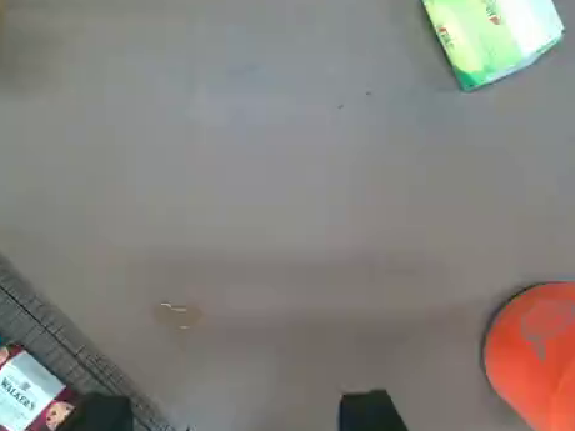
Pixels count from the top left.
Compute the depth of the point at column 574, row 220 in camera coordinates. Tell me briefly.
The point at column 574, row 220 is at a depth of 62.8 cm.
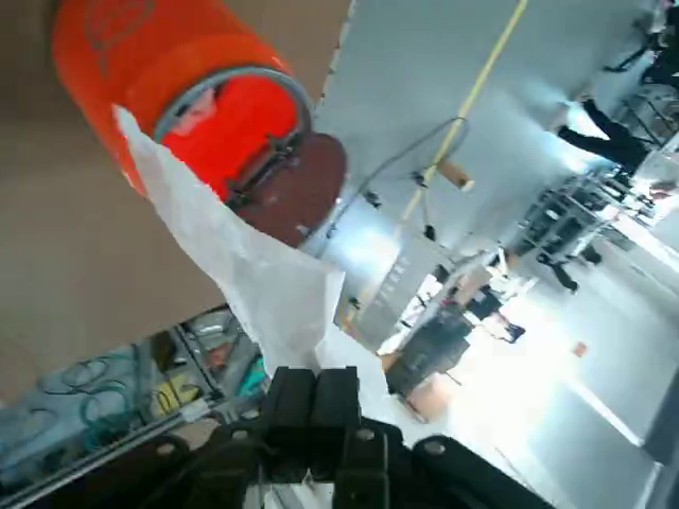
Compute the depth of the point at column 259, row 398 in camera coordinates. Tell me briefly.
The point at column 259, row 398 is at a depth of 359.8 cm.
